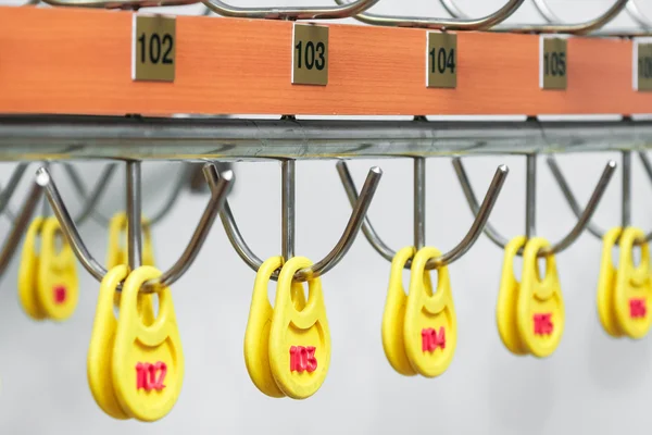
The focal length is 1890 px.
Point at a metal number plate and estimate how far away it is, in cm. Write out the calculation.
Location: (153, 48)
Edges: (152, 79), (154, 15)
Span in the image = sqrt((154 - 152)^2 + (79 - 15)^2) = 64 px
True span: about 2.8 cm
Depth = focal length * true span / span in the image = 1890 * 2.8 / 64 = 82.7 cm
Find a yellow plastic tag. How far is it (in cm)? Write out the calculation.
Location: (147, 352)
Edges: (143, 265), (149, 420)
Span in the image = sqrt((149 - 143)^2 + (420 - 265)^2) = 155 px
True span: about 6.9 cm
Depth = focal length * true span / span in the image = 1890 * 6.9 / 155 = 84.1 cm
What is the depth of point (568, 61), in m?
1.041
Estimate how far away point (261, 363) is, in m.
0.879
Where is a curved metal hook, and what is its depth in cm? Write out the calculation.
Location: (99, 268)
Edges: (60, 224), (205, 235)
Span in the image = sqrt((205 - 60)^2 + (235 - 224)^2) = 145 px
True span: about 6.7 cm
Depth = focal length * true span / span in the image = 1890 * 6.7 / 145 = 87.3 cm
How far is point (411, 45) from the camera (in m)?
0.938
